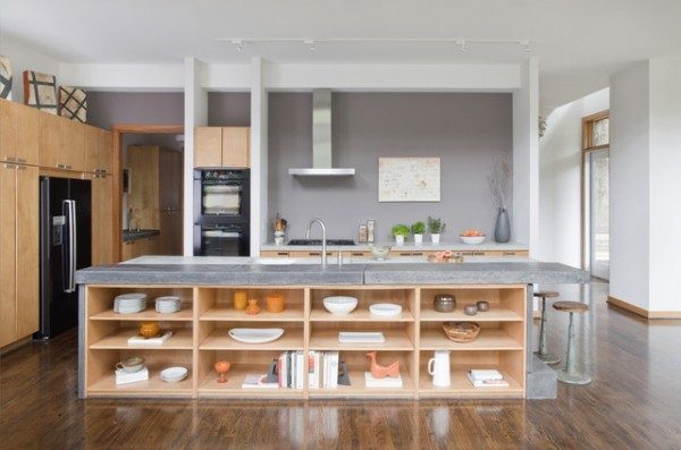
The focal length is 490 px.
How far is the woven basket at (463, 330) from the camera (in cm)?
328.0
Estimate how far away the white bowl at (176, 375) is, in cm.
333.2
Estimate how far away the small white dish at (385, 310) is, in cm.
328.5
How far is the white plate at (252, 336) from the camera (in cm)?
331.2
